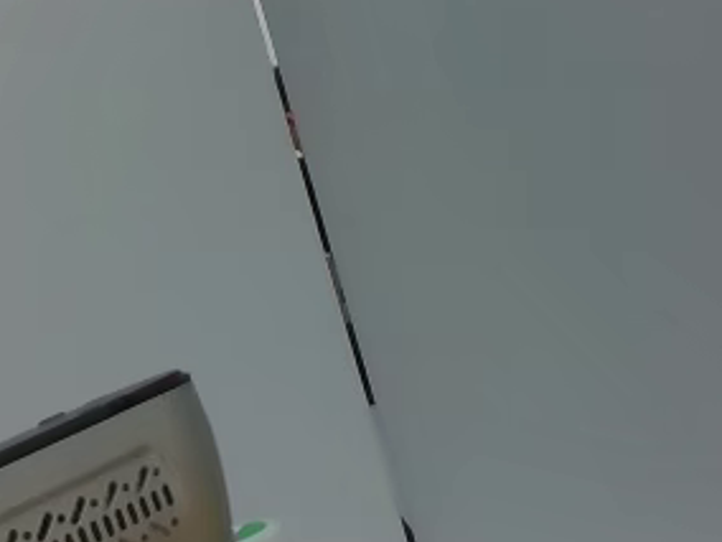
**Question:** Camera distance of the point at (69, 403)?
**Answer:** Approx. 89.6 cm

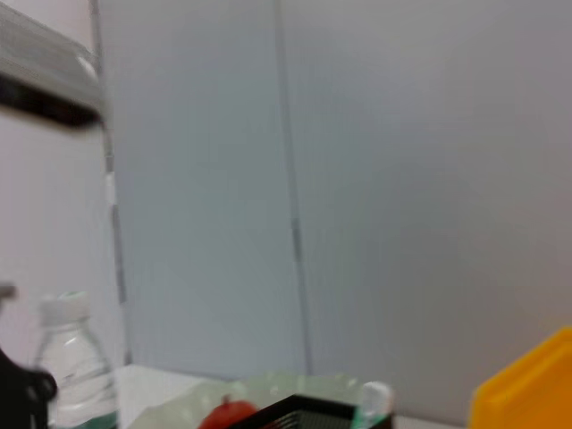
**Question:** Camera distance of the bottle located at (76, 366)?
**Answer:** Approx. 37.7 cm

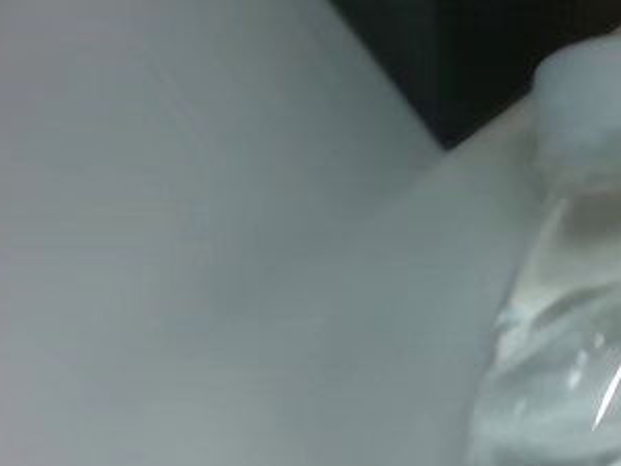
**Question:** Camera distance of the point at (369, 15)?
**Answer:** Approx. 23.4 cm

